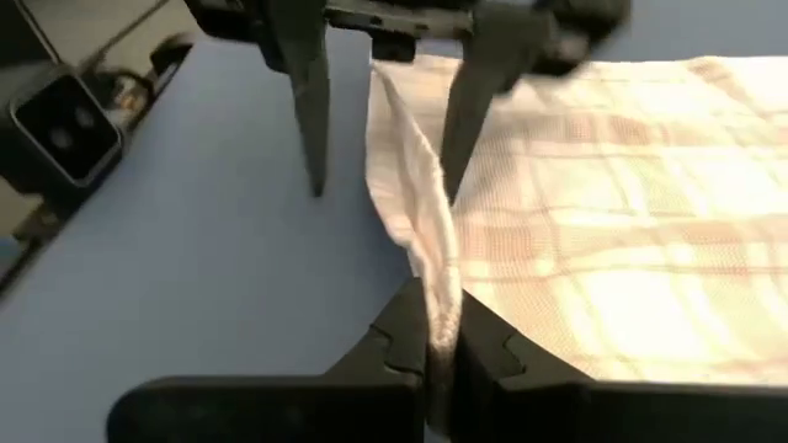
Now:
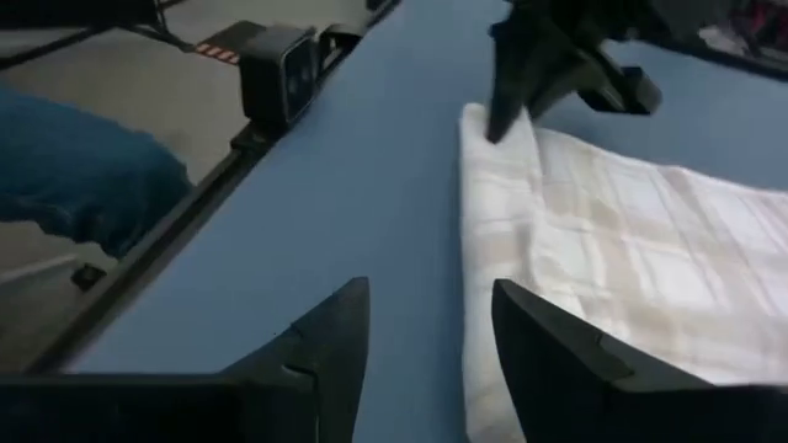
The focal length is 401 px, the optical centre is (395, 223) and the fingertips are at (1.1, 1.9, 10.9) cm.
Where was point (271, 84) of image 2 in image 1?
[15, 145]
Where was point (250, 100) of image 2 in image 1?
[9, 169]
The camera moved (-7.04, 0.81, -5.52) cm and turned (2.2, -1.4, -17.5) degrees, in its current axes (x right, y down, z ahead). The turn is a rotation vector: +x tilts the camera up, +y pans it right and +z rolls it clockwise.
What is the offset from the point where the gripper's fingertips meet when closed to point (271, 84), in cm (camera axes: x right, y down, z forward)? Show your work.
Same point in image 1: (15, 145)
Lens distortion: small
Corrected for the turn = (15, 145) rotated by (-2.2, 1.4, 17.5) degrees = (74, 57)
Parallax in x = 74 − 271 = -197 px
Pixels from centre = 74 − 395 = -321 px
Depth = (focal length × move right − pixels from centre × move ahead) ÷ parallax = (401 × (-7.04) − (-321) × (-5.52)) ÷ (-197) = (-2823.04 − 1771.92) ÷ (-197) = -4594.96 ÷ (-197) = 23.3 cm
Right of the camera = (x − centre x) × depth ÷ focal length = (271 − 395) × 23.3 ÷ 401 = -7.2 cm
Down from the camera = (y − centre y) × depth ÷ focal length = (84 − 223) × 23.3 ÷ 401 = -8.1 cm
From the fingertips = (right, down, depth) − fingertips = (-7.2, -8.1, 23.3) − (1.1, 1.9, 10.9) = (-8.3, -10.0, 12.4) cm
Between the fingers? no
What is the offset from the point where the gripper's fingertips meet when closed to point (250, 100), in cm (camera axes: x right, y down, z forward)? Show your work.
Same point in image 1: (9, 169)
Lens distortion: small
Corrected for the turn = (9, 169) rotated by (-2.2, 1.4, 17.5) degrees = (61, 77)
Parallax in x = 61 − 250 = -189 px
Pixels from centre = 61 − 395 = -334 px
Depth = (focal length × move right − pixels from centre × move ahead) ÷ parallax = (401 × (-7.04) − (-334) × (-5.52)) ÷ (-189) = (-2823.04 − 1843.68) ÷ (-189) = -4666.72 ÷ (-189) = 24.7 cm
Right of the camera = (x − centre x) × depth ÷ focal length = (250 − 395) × 24.7 ÷ 401 = -8.9 cm
Down from the camera = (y − centre y) × depth ÷ focal length = (100 − 223) × 24.7 ÷ 401 = -7.6 cm
From the fingertips = (right, down, depth) − fingertips = (-8.9, -7.6, 24.7) − (1.1, 1.9, 10.9) = (-10.0, -9.5, 13.8) cm
Between the fingers? no
